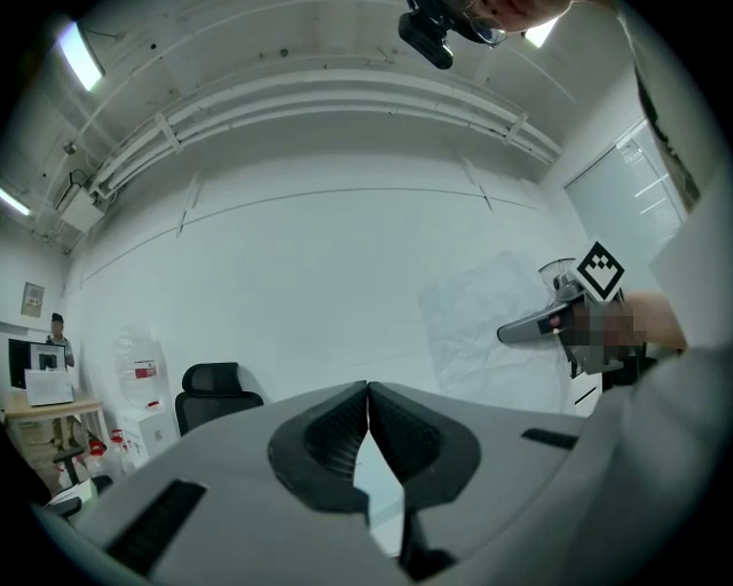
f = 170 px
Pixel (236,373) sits 69.8cm from the camera.
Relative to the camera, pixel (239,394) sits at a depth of 66.1cm.
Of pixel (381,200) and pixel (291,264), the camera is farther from pixel (381,200).
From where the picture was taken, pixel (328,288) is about 91.6cm away.
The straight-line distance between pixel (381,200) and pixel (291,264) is 72.2cm.
